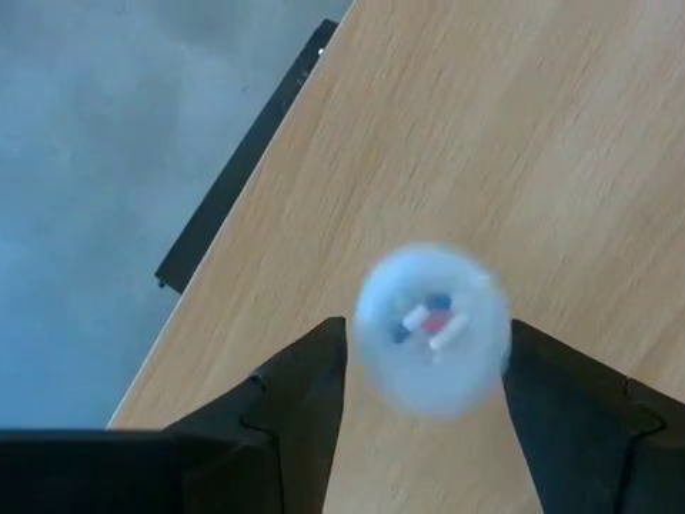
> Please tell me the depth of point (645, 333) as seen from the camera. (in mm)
roughly 137 mm
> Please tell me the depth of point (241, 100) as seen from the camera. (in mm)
roughly 1178 mm
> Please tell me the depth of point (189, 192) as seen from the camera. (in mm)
roughly 1187 mm
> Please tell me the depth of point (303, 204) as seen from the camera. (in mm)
roughly 157 mm
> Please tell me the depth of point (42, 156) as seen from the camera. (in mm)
roughly 1264 mm
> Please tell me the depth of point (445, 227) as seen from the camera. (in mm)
roughly 149 mm
